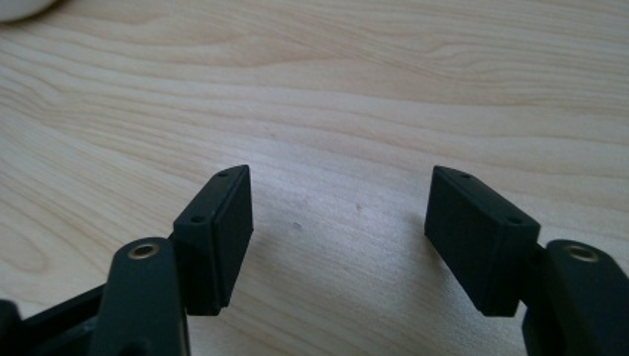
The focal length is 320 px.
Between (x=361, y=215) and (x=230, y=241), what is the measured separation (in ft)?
0.17

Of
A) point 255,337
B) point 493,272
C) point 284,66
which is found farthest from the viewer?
point 284,66

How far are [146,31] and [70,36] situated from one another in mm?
42

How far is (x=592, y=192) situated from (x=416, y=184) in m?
0.06

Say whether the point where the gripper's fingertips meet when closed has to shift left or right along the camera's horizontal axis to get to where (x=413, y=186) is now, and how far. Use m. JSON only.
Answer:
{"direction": "right", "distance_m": 0.027}

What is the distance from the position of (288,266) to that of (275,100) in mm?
73

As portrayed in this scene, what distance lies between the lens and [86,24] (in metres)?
0.18

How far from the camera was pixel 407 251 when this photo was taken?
10.5 centimetres

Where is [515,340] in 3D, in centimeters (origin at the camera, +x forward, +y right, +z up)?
(9.1, 5.8, -4.6)

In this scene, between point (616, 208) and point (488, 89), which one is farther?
point (488, 89)

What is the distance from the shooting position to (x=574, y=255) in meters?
0.06

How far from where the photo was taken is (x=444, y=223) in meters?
0.09

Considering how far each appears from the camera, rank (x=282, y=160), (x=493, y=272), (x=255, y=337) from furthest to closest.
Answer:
(x=282, y=160) > (x=255, y=337) > (x=493, y=272)

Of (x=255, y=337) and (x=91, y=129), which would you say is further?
(x=91, y=129)

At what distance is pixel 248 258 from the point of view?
0.11 m

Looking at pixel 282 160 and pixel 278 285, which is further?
pixel 282 160

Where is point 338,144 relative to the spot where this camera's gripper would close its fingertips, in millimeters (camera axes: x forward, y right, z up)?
(15, 1, 22)

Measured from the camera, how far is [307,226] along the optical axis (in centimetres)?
11.1

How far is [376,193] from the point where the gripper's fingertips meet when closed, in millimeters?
14

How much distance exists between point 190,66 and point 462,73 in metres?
0.13

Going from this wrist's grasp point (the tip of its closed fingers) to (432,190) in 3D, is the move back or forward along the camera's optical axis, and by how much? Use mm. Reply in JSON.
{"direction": "back", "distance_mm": 22}

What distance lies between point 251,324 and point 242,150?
64 mm

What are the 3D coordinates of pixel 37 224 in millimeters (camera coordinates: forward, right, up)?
(118, -102, -17)

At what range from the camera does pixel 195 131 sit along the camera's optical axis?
13.5cm

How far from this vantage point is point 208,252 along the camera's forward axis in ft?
0.22

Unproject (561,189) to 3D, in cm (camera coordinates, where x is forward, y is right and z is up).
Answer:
(11.2, 8.7, -0.4)

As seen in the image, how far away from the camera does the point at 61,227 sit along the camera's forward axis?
0.383 feet
